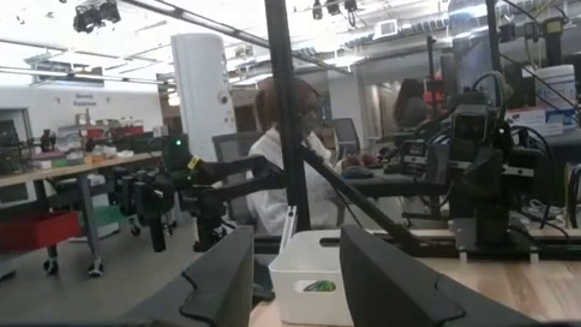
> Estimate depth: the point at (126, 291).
The point at (126, 291) sits about 2865 mm away.
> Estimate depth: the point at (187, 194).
The point at (187, 194) sits about 893 mm away.
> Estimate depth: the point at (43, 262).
The point at (43, 262) sits about 3761 mm away.
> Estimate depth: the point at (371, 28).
The point at (371, 28) sits about 5001 mm away.
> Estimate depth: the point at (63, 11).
The point at (63, 11) sits about 4513 mm away.
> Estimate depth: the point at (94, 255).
The point at (94, 255) sits about 3448 mm away.
